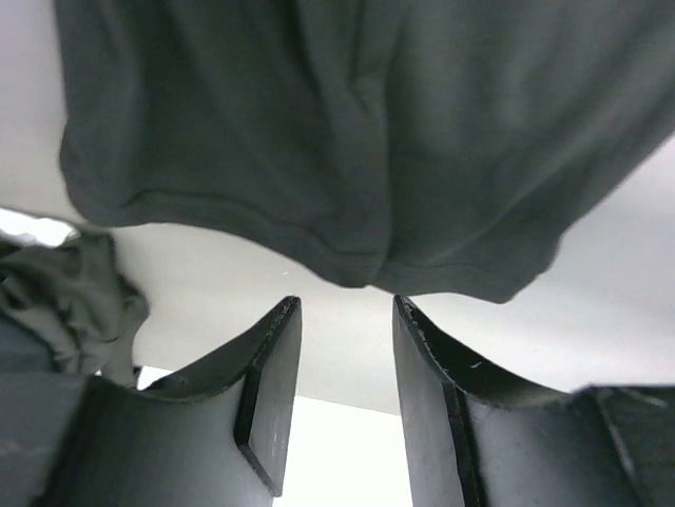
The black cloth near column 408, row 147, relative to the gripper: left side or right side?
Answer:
right
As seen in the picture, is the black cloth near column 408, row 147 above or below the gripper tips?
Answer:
above
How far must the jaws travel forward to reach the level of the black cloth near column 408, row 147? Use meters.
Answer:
approximately 0.046 m
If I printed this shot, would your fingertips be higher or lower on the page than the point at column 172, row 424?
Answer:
higher
